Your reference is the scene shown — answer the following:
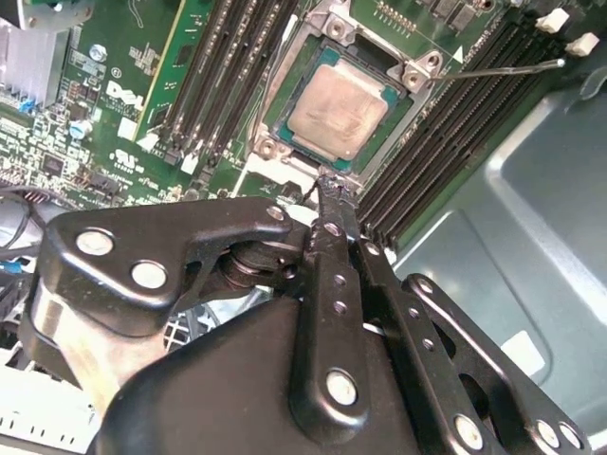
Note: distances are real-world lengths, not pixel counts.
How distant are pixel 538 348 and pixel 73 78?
0.253m

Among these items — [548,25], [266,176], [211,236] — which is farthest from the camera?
[266,176]

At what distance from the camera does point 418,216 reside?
0.784 ft

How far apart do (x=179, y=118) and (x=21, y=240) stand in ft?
0.480

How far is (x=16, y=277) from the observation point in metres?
0.216

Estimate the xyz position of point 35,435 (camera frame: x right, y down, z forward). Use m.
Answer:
(-0.177, 0.140, 0.248)

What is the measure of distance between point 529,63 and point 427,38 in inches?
2.16

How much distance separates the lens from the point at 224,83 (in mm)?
195

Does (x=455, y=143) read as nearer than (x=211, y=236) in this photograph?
No

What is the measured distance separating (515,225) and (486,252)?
20 mm

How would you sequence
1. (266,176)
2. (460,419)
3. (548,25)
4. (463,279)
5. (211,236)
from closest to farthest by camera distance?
(460,419) → (211,236) → (548,25) → (463,279) → (266,176)

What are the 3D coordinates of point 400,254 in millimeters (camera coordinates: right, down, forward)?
(67, 20, 256)

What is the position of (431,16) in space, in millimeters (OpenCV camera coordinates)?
(62, -100, 178)

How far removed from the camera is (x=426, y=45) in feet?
0.608

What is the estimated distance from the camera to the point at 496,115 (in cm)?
20.5

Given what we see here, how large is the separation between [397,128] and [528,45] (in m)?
0.073

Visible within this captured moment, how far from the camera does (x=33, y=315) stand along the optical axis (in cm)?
7.0

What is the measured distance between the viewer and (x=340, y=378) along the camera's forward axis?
64 millimetres

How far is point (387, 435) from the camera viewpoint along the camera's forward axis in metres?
0.065

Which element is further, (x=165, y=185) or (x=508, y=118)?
(x=165, y=185)

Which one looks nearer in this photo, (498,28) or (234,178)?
(498,28)

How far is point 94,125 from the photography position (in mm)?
211
